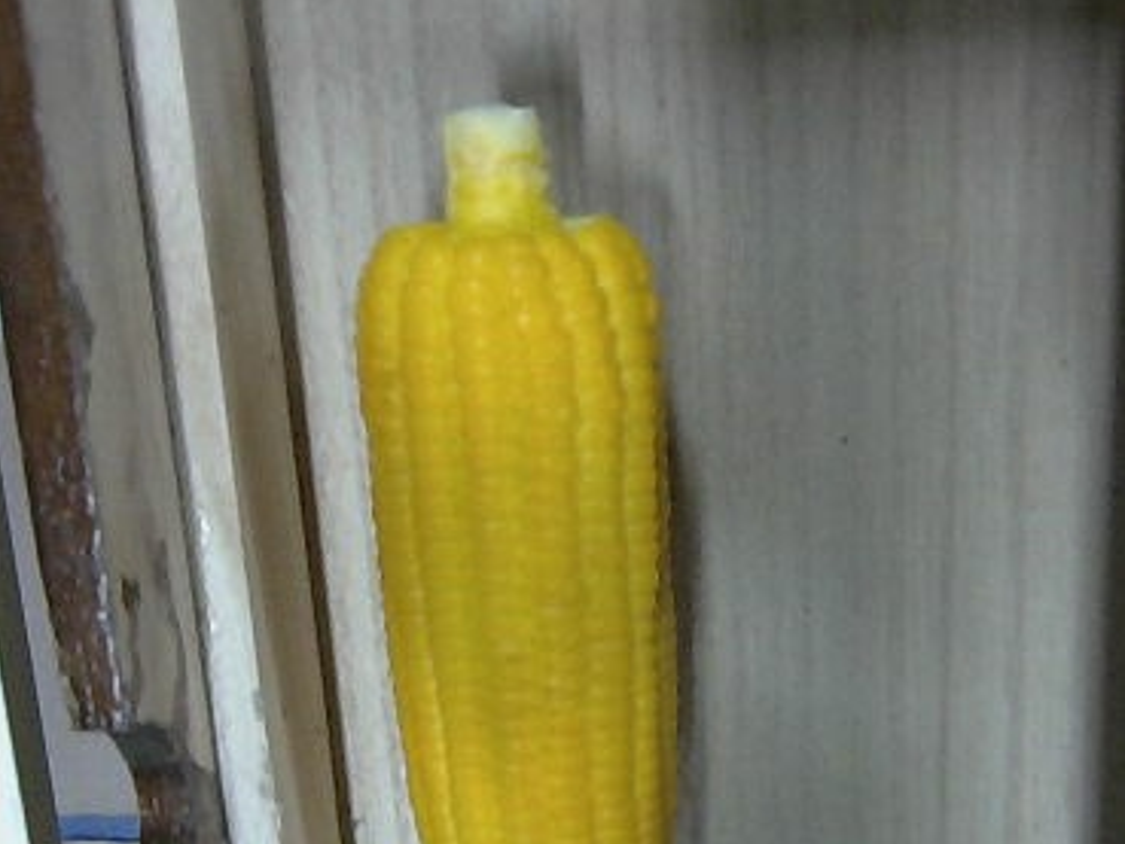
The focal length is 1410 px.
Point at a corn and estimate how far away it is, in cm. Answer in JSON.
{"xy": [510, 373], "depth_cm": 20.9}
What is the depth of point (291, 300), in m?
0.247
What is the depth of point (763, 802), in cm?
27.0
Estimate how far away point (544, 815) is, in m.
0.228
